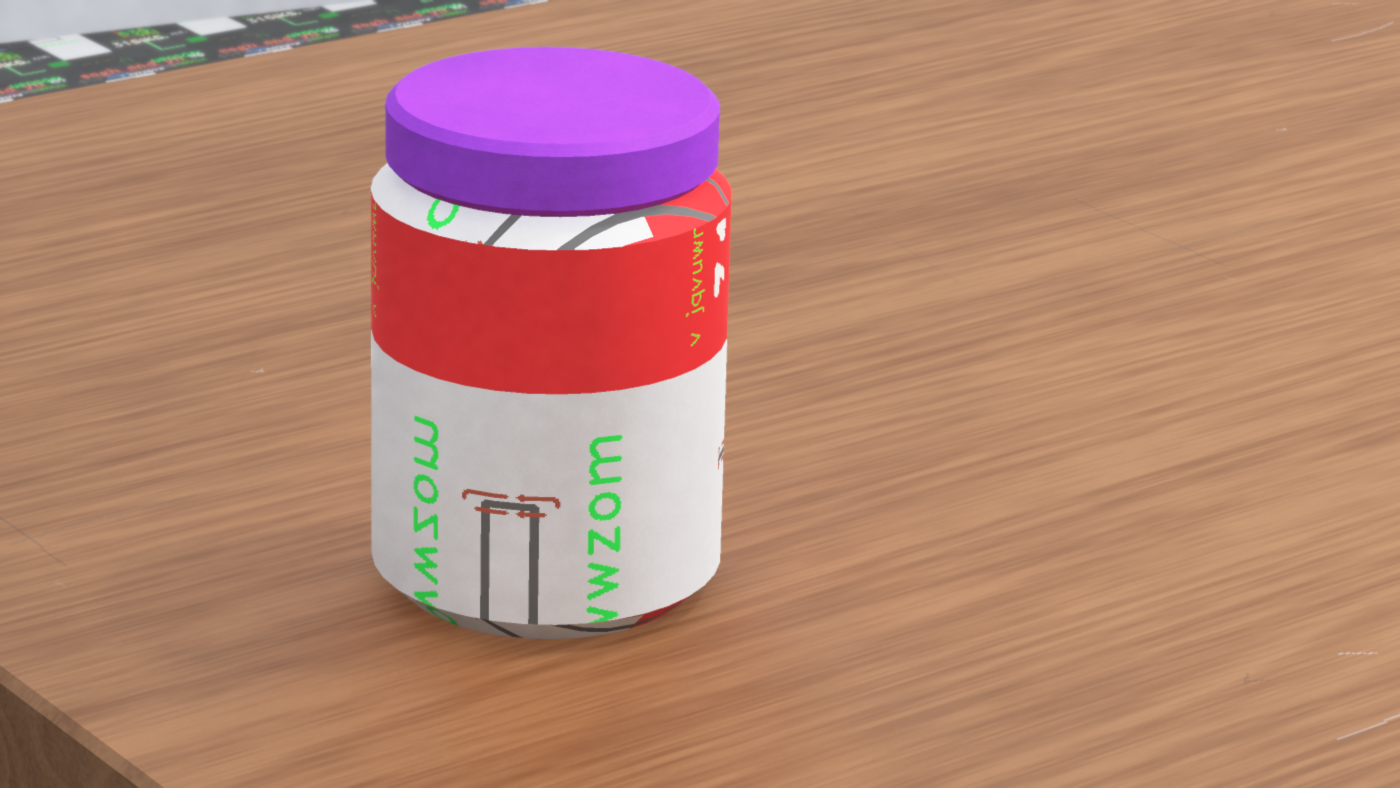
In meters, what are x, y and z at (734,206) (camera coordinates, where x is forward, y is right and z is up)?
(1.098, 0.009, 0.049)

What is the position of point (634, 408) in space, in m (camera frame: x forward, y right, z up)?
(0.829, -0.013, -0.003)

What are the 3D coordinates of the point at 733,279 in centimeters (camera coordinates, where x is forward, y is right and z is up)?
(104.6, 0.8, 2.9)

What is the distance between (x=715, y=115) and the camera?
0.833m

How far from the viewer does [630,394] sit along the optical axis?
0.827 meters

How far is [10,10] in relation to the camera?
13.424 feet

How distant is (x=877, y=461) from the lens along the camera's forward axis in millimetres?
940

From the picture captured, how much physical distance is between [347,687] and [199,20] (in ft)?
11.207

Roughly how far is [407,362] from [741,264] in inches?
9.25

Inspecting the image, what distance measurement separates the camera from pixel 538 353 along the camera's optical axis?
819 mm

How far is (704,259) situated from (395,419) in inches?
2.78

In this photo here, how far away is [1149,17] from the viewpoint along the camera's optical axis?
1268 millimetres

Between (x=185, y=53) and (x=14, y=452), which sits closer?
(x=14, y=452)

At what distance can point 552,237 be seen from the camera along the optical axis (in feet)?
2.665

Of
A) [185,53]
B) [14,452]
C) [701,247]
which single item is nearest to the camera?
[701,247]

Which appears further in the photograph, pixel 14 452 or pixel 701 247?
pixel 14 452

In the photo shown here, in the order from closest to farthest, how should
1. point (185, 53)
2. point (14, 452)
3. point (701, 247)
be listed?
point (701, 247) < point (14, 452) < point (185, 53)

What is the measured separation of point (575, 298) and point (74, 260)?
26.6 cm

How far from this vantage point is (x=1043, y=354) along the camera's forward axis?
1.004m

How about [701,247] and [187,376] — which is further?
[187,376]

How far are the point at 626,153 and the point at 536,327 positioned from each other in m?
0.038

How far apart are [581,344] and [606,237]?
0.86 inches

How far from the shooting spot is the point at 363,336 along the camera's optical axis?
1.003 metres
